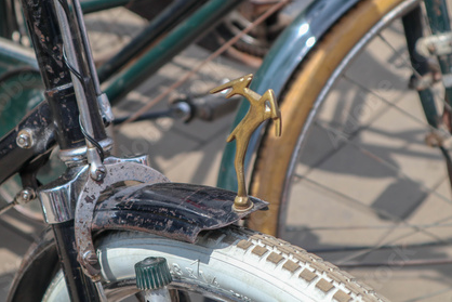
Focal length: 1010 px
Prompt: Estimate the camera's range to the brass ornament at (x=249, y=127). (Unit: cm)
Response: approximately 81.8 cm

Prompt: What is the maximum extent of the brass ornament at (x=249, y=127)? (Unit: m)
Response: approximately 0.111 m

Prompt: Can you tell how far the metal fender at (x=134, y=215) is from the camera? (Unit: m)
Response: approximately 0.861 m

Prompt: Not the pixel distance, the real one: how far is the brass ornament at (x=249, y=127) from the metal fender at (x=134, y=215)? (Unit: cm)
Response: approximately 12.9 cm

